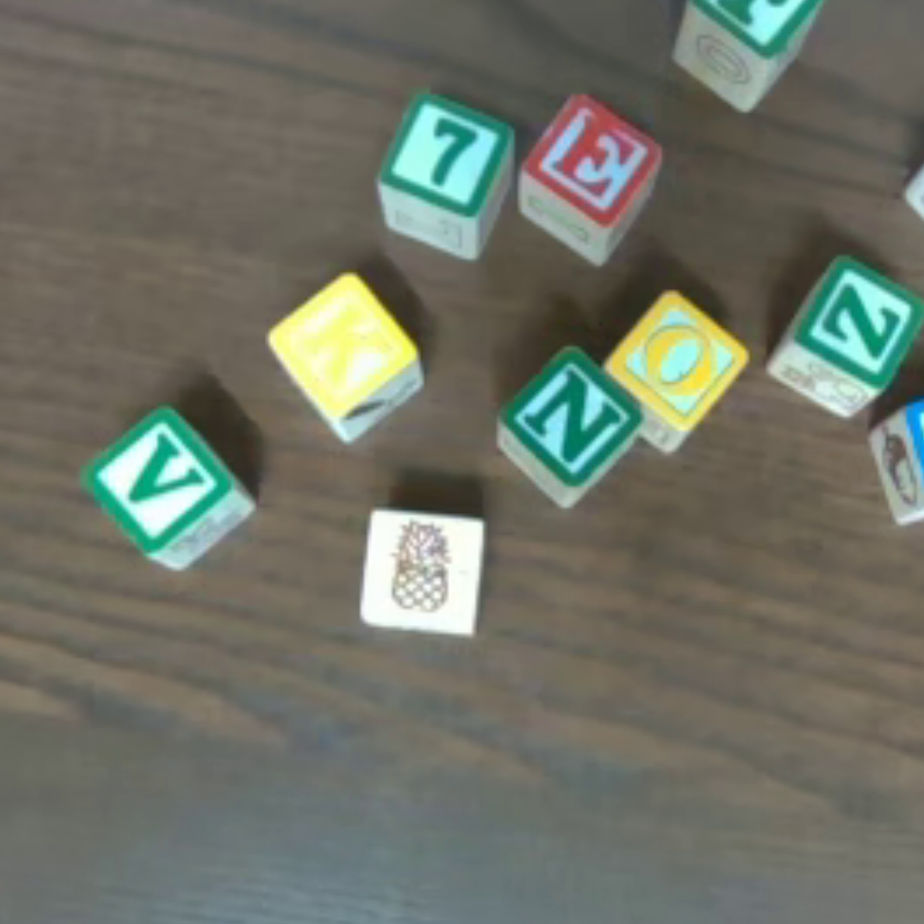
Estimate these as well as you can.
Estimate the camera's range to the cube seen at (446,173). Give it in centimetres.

About 31.1 cm.

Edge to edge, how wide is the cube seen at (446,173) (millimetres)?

About 33 mm.

